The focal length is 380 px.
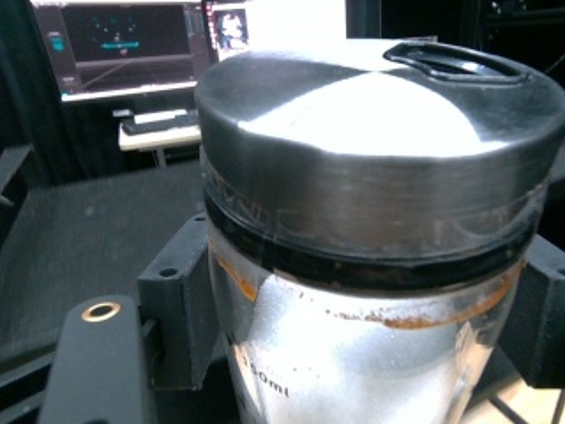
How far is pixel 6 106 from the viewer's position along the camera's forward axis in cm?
189.1

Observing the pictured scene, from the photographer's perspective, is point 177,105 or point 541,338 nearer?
point 541,338

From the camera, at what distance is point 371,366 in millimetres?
62

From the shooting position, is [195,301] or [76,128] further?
[76,128]

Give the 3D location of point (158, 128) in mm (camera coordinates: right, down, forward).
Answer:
(-529, -359, 1669)

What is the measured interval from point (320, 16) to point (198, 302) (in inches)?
84.52

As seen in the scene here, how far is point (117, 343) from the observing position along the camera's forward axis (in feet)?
0.207

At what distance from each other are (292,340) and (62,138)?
229.2cm

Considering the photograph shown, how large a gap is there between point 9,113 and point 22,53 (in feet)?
0.947

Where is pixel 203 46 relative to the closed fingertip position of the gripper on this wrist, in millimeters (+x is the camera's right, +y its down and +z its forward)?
(-407, -831, 1817)

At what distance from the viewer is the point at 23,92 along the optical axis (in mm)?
1909

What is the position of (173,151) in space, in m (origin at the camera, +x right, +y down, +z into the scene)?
(-0.545, -0.308, 1.970)

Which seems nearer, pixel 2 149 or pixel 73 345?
pixel 73 345

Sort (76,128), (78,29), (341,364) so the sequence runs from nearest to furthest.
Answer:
(341,364)
(78,29)
(76,128)

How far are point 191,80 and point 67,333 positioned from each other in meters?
2.042

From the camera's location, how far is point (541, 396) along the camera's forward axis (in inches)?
17.12

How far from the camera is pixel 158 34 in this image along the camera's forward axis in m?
1.828

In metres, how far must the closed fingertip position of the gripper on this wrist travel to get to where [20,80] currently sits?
2.271

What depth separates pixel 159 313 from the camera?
7.6cm

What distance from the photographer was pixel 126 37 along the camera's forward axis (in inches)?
70.14

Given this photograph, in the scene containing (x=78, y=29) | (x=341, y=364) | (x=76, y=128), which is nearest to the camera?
(x=341, y=364)

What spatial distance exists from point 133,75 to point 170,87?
0.561 ft

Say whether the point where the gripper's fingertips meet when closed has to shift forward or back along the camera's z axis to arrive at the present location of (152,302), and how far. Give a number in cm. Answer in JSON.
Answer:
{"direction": "back", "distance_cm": 3.6}

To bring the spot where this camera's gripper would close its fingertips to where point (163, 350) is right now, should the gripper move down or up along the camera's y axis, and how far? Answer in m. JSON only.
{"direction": "down", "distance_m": 0.021}

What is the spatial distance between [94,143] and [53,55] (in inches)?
19.75

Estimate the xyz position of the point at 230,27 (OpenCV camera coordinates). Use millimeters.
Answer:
(-256, -917, 1909)

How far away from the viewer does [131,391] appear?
53 mm
